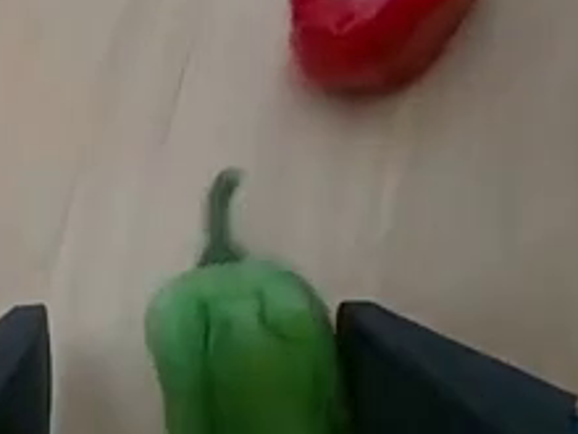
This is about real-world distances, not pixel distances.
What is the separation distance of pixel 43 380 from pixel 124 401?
2.1 cm

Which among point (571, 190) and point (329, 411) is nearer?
point (329, 411)

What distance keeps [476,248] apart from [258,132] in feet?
0.12

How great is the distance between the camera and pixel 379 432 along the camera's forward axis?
0.10 metres

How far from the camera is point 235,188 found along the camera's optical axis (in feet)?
0.42

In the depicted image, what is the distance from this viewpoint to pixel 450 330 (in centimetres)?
12.4

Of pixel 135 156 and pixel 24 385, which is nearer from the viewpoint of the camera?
pixel 24 385

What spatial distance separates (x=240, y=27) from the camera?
0.13 meters

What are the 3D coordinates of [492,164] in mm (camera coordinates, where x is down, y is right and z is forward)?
(-8, 28, 132)

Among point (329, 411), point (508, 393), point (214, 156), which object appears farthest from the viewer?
point (214, 156)

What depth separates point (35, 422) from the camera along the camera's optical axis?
0.09 metres

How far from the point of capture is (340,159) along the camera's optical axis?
0.13 metres

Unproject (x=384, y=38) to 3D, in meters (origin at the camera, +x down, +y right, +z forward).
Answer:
(-0.024, 0.012, 0.119)

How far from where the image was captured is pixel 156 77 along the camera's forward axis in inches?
5.15

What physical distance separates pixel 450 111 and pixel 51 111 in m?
0.06

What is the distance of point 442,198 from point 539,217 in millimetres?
13

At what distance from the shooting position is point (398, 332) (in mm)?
98

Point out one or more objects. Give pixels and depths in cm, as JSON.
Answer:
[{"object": "small green pepper", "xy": [248, 393], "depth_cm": 10.2}]
